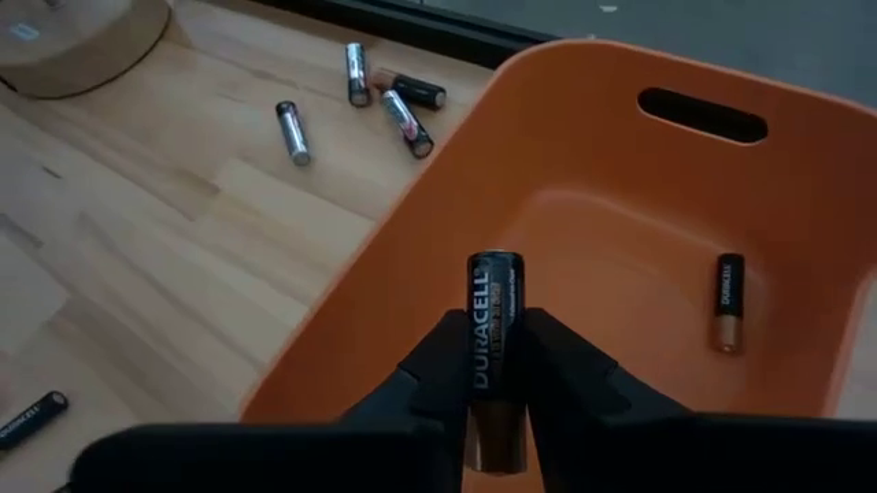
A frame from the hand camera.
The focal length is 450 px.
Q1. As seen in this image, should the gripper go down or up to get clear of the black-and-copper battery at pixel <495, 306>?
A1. Down

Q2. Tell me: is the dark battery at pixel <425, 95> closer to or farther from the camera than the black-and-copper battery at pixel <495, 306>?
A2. Farther

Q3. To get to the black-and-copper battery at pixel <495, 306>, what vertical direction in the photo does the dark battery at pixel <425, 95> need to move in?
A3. Down

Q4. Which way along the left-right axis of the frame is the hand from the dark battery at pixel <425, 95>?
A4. Right

